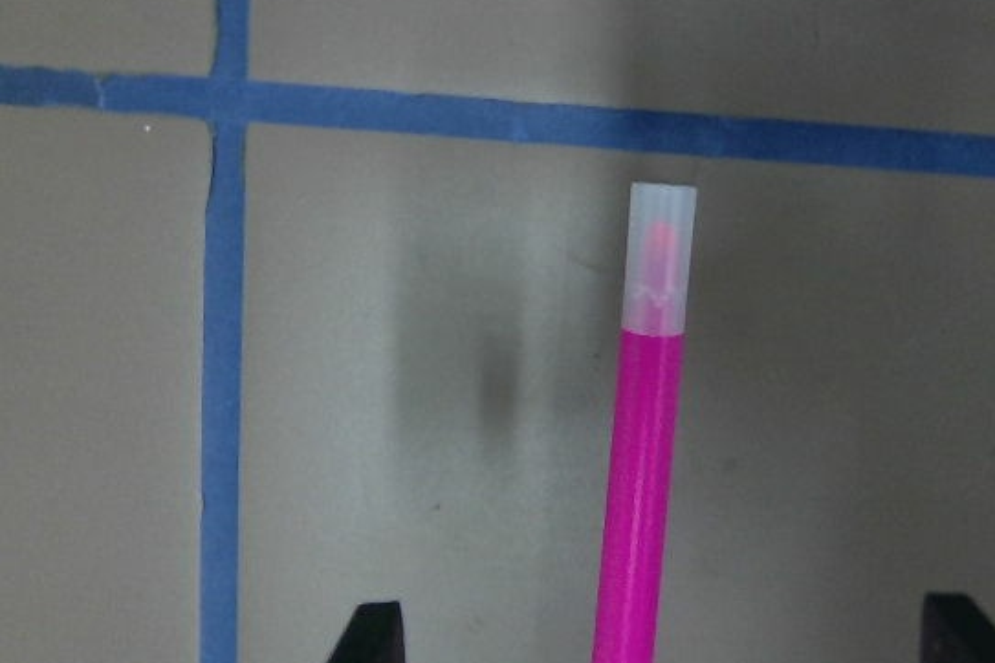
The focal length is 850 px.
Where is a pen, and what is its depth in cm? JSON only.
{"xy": [644, 528], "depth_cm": 21.0}
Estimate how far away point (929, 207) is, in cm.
20.7
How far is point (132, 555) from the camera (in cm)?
22.4
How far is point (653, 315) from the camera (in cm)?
20.2
